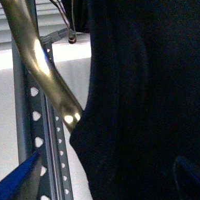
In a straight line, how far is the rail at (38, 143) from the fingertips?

My estimate: 32 cm.

